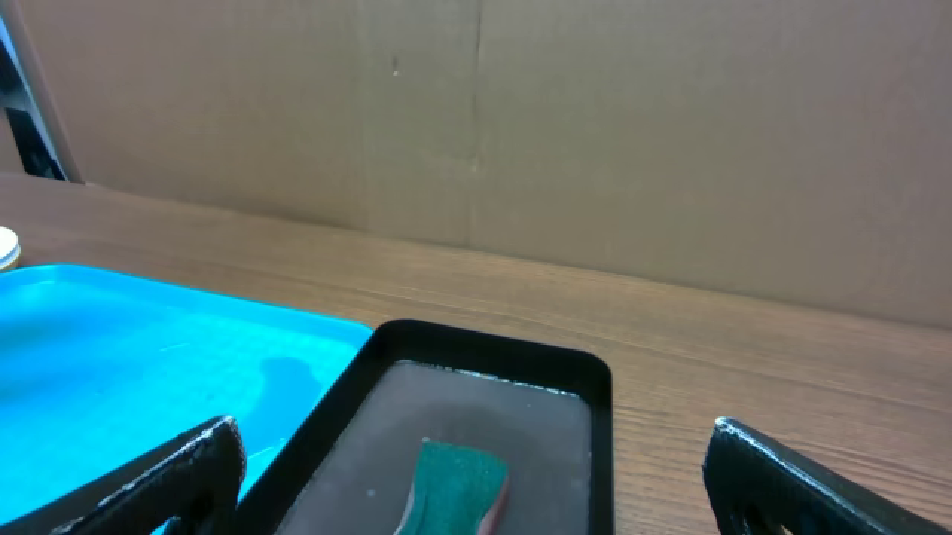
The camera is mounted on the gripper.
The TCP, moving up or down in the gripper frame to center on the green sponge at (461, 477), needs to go 167 mm down.
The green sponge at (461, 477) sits 218 mm from the gripper's fingertips.
